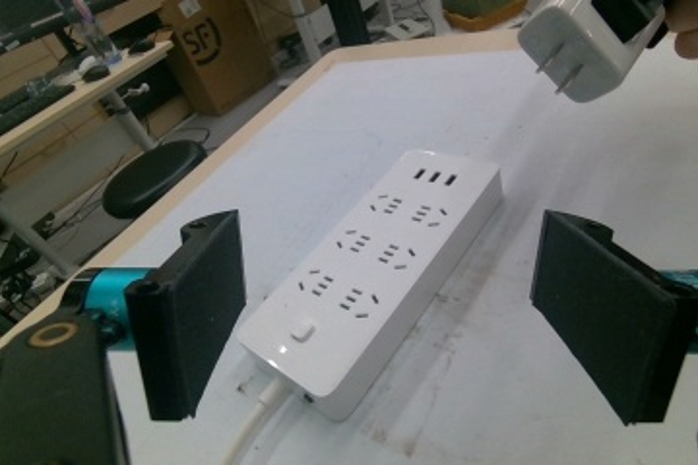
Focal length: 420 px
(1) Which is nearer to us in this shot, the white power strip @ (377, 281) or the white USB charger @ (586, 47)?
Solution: white USB charger
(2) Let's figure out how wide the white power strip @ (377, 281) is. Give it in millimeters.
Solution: 89
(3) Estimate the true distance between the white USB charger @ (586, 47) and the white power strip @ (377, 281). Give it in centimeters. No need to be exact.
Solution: 17
